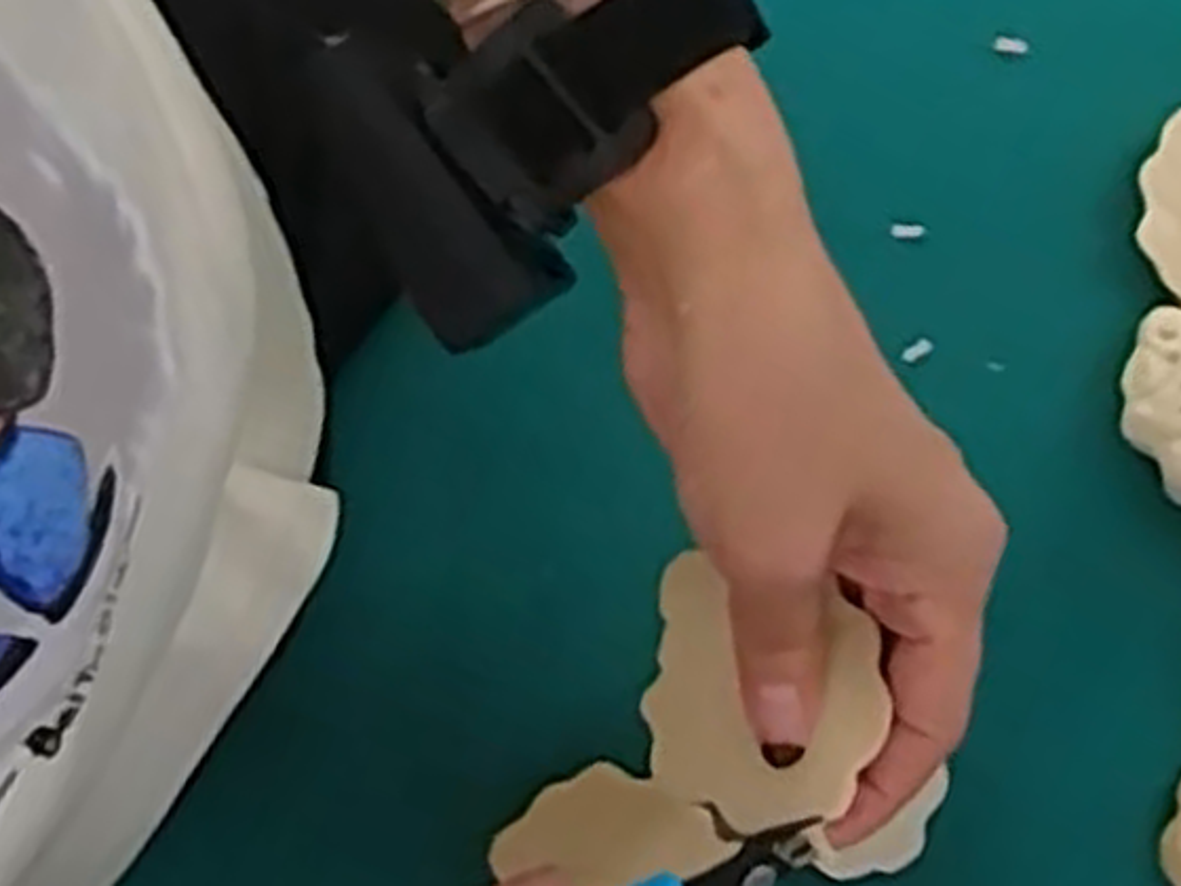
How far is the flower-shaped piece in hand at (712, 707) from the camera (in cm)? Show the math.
Endpoints: (695, 550), (695, 802)
Real size: about 5.6 cm
Apparent size = 802 - 550 = 252 px
Focal length: about 1610 px
Depth = focal length * real size / apparent size = 1610 * 5.6 / 252 = 35.8 cm
